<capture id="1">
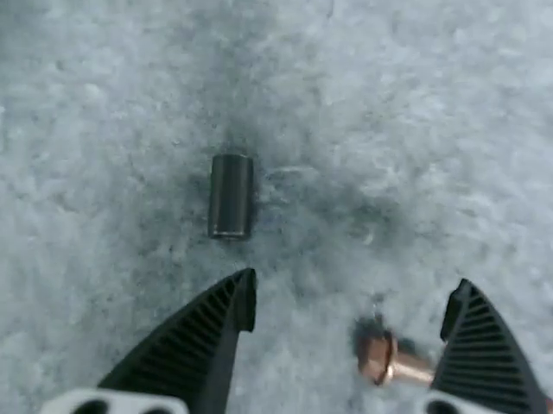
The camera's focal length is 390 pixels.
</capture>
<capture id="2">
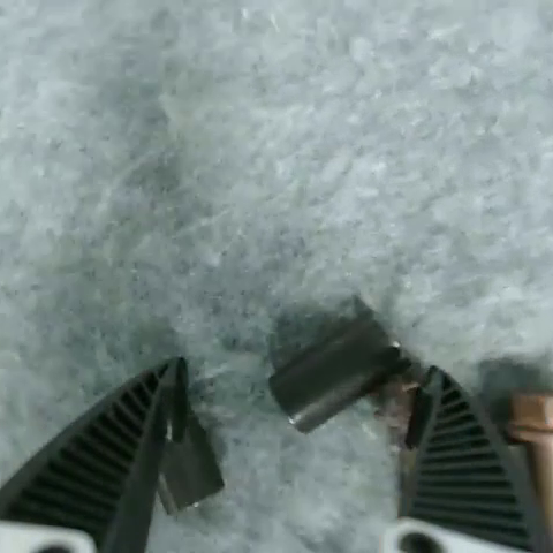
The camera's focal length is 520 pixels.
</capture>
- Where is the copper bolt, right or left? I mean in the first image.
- Right.
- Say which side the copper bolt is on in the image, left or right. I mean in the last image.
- Right.
